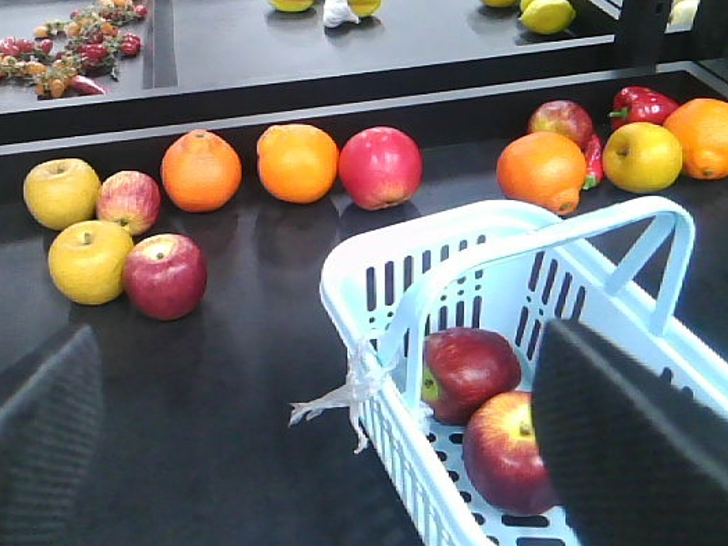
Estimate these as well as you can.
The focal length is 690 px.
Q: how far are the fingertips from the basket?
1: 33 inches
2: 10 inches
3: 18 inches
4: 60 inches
2

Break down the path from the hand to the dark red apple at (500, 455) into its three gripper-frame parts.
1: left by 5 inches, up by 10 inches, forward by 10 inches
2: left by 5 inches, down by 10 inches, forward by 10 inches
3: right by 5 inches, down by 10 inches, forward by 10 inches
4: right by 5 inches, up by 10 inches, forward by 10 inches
3

